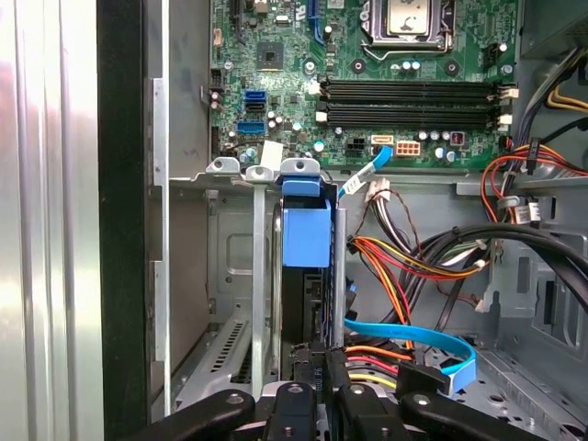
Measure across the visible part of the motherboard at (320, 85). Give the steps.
Real span ≈ 24.0 cm
Endpoints: (210, 85), (513, 85)
Span in pixels = 513 - 210 = 303 px
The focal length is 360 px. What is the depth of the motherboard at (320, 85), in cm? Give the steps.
Depth = focal length · real span / span in pixels = 360 · 24.0 / 303 = 28.5 cm
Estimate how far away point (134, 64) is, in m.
0.144
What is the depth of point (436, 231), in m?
0.312
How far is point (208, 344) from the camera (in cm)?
26.3
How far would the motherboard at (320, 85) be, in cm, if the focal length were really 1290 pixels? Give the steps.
Depth = focal length · real span / span in pixels = 1290 · 24.0 / 303 = 102.2 cm
